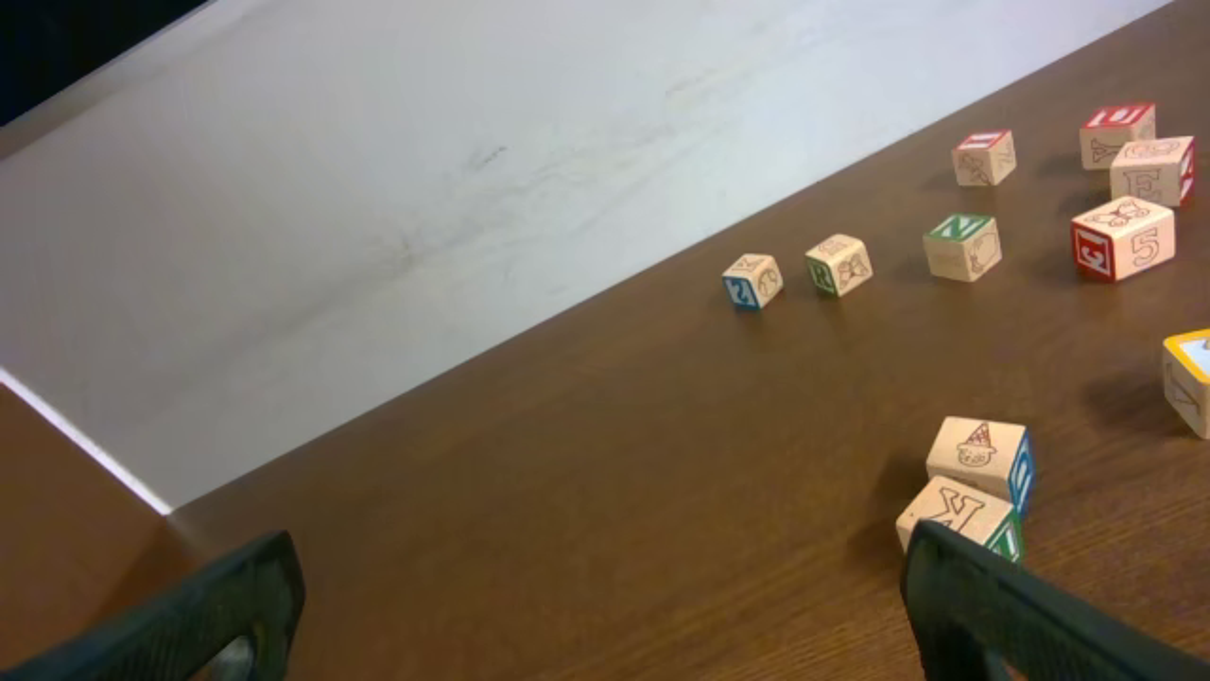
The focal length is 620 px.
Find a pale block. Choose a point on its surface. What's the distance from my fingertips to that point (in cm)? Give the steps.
Where the fingertips would meet: at (600, 559), depth ≈ 9.5 cm
Pale block: at (838, 258), depth ≈ 42.4 cm
Forward = object depth - fingertip depth = 42.4 - 9.5 = 32.9 cm
Right of the fingertips ≈ 16.1 cm
Down from the fingertips ≈ -9.2 cm
Total distance = √(forward² + right² + down²) = √(32.9² + 16.1² + (-9.2)²) = 37.8 cm
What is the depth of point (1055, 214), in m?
0.398
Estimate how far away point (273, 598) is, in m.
0.087
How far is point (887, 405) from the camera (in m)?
0.332
